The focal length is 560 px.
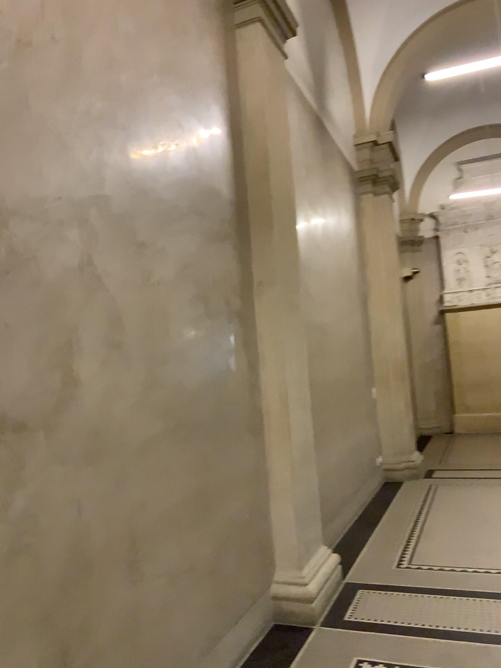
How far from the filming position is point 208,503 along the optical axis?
9.40ft

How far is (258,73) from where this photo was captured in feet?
12.5

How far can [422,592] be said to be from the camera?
367 cm

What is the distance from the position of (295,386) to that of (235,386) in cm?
60

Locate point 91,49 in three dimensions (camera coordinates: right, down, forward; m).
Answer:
(-0.66, -1.16, 2.29)

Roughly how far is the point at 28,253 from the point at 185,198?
123cm

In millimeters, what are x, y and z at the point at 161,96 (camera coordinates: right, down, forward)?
(-450, -1182, 2797)

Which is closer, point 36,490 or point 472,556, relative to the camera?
point 36,490

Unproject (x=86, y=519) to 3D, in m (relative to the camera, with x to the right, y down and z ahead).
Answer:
(-0.59, 0.67, 1.99)

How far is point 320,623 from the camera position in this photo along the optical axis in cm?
331

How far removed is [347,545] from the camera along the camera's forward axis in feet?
15.2

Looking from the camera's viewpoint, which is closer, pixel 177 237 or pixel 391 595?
pixel 177 237

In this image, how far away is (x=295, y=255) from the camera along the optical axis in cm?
402

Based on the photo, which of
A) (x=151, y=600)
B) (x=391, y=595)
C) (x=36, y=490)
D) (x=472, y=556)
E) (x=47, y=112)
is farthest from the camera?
(x=472, y=556)

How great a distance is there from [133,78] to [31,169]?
3.01 feet

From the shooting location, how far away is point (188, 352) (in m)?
2.82

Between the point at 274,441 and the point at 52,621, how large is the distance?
6.66 feet

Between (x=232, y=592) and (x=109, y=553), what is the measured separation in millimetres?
1182

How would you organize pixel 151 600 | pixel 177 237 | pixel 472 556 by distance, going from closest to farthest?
pixel 151 600, pixel 177 237, pixel 472 556

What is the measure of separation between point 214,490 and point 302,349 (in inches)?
52.3

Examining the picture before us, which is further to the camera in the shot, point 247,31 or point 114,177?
point 247,31

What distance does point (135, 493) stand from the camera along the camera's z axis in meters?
2.29

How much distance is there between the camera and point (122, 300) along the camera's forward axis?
91.7 inches
